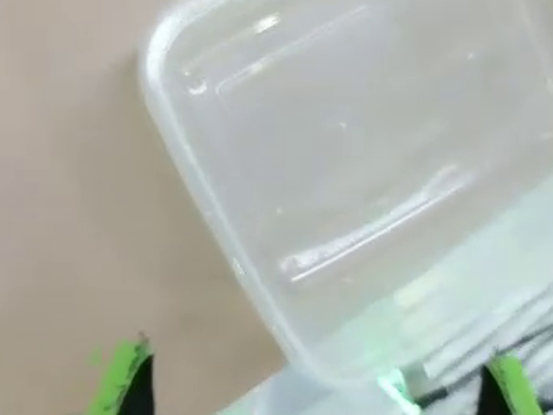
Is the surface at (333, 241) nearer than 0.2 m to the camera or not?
No
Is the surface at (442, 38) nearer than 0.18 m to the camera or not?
No
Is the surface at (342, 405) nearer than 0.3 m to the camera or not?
No
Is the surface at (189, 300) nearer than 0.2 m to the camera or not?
No
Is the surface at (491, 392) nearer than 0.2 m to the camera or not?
Yes
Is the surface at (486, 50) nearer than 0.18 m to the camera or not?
No
